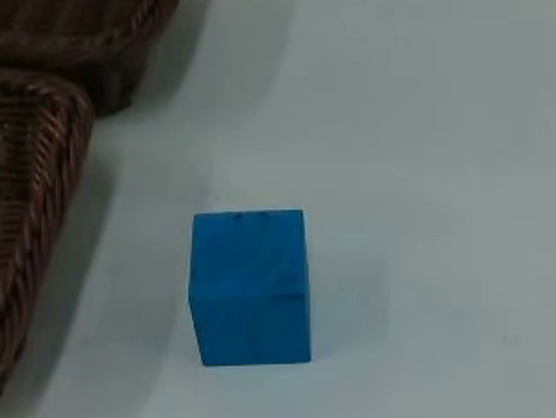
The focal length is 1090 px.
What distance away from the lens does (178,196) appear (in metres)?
0.561

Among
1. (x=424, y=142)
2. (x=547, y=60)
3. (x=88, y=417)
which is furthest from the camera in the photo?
(x=547, y=60)

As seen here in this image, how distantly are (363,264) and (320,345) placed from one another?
0.172ft

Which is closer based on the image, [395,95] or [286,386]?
[286,386]

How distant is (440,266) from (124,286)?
15.0 centimetres

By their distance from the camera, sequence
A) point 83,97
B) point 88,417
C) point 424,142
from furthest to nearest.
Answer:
point 424,142
point 83,97
point 88,417

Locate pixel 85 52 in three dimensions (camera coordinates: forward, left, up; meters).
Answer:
(0.540, 0.093, 0.075)

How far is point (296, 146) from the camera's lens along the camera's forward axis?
1.909 ft

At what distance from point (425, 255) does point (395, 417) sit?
0.309ft

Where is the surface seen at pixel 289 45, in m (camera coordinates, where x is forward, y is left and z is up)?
(0.643, -0.007, 0.094)

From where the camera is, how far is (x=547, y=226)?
1.733ft

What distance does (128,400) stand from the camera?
47.3cm

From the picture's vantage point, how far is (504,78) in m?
0.609

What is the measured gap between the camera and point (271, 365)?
1.580 ft

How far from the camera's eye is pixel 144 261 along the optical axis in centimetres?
53.1

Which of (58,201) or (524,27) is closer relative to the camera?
(58,201)

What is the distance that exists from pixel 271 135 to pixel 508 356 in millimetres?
186

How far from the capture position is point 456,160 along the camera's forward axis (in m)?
0.566

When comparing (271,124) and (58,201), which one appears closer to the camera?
(58,201)

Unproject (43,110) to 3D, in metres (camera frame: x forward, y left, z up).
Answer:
(0.524, 0.110, 0.046)

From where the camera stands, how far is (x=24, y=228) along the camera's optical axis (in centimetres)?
46.3

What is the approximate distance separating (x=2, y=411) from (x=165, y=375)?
7.2 cm

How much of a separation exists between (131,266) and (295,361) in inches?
3.94
